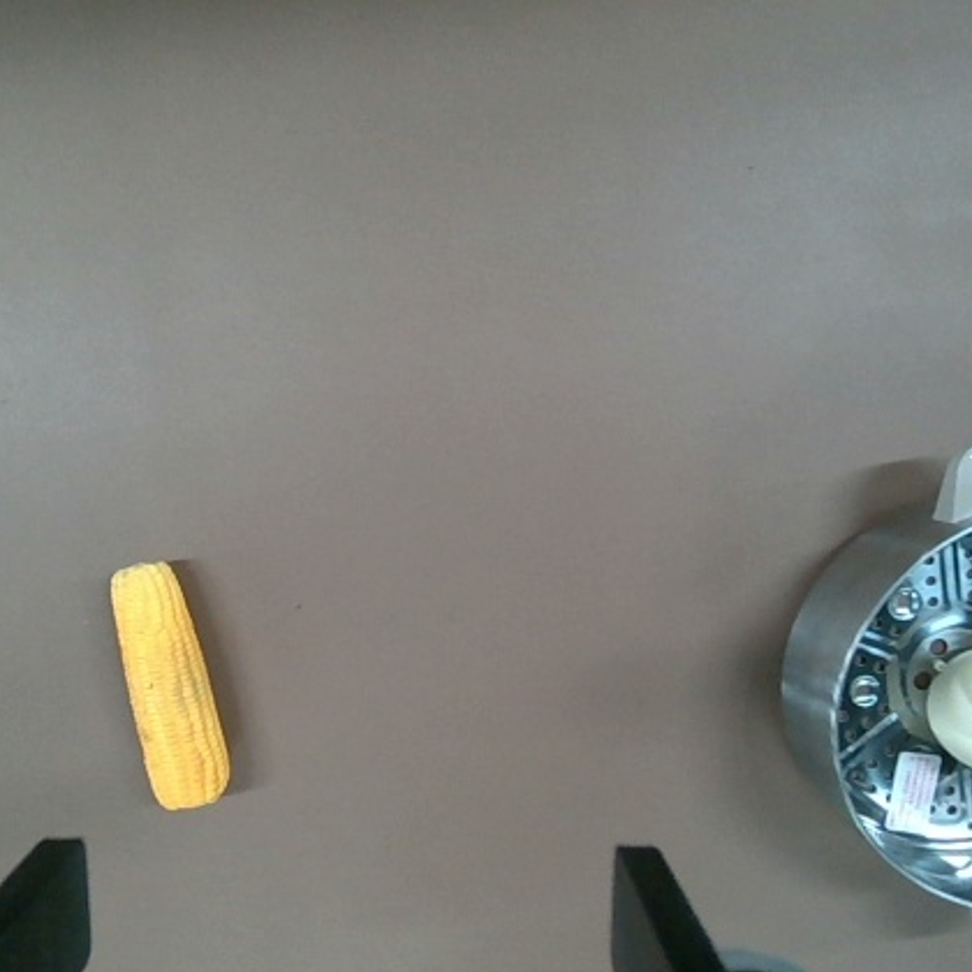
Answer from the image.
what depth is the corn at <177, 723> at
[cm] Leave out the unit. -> 53.7
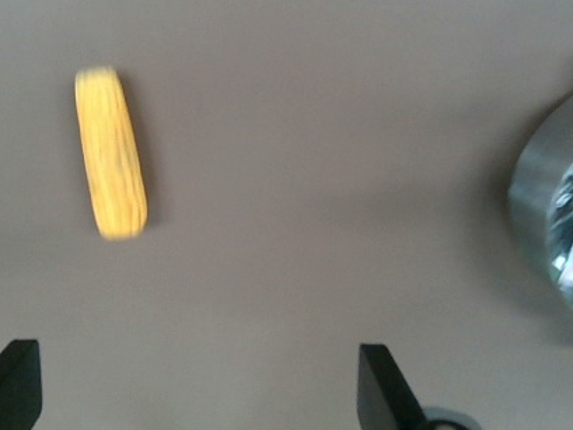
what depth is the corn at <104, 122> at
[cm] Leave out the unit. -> 47.7
